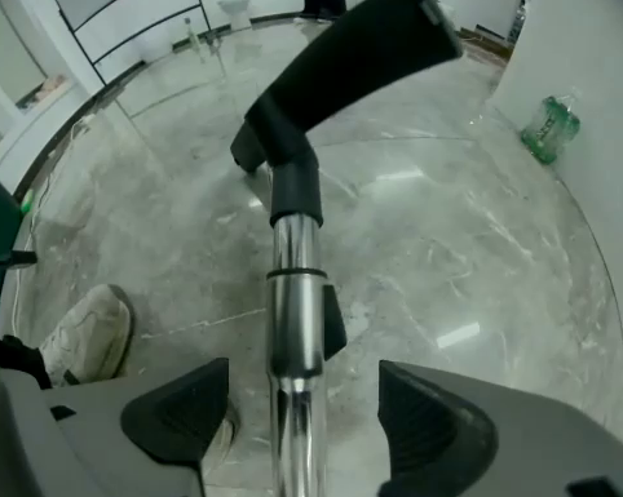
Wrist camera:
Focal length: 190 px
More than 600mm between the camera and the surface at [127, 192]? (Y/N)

N

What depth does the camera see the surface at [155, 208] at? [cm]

26cm from the camera.

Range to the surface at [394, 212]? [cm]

That's 23cm.

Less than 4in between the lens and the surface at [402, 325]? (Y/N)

N

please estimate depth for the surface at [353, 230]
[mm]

Estimated at 223mm.

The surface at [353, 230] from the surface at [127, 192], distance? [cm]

Roughly 42cm.

